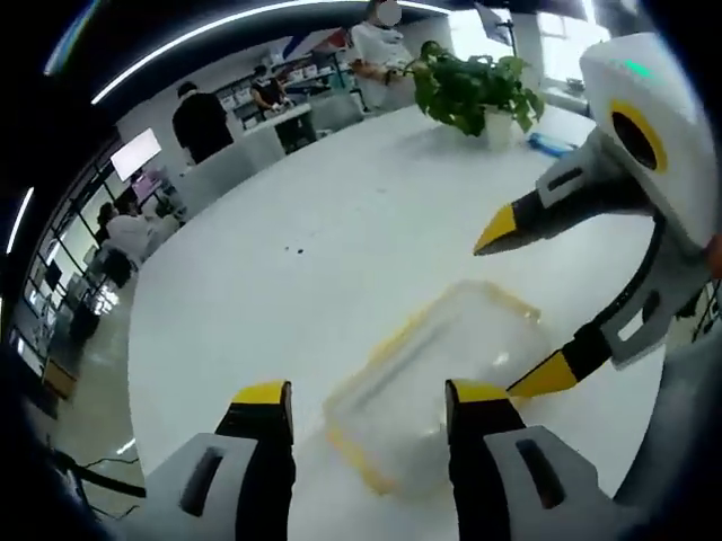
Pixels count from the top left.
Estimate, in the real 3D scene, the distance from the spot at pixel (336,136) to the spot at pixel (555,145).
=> 816 millimeters
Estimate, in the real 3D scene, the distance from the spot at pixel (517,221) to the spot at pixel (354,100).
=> 2807 millimeters
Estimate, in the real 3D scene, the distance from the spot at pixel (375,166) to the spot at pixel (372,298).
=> 404 millimeters
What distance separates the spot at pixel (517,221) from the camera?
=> 132 millimeters
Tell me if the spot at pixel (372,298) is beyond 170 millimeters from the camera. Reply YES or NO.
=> YES
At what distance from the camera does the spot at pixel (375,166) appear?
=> 571 millimeters
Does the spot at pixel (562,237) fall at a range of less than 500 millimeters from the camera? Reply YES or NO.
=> YES
